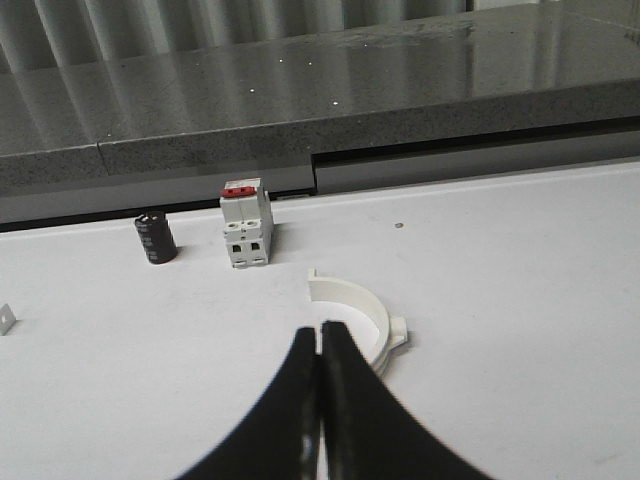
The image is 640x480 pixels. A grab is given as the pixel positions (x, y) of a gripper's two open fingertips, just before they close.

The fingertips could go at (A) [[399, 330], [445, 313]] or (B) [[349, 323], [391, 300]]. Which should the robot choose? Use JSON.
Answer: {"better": "B", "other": "finger_hits_object"}

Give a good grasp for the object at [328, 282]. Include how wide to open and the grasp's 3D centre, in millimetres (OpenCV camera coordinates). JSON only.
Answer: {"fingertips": [[353, 317], [385, 303]], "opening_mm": 29, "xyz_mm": [41, 64, 384]}

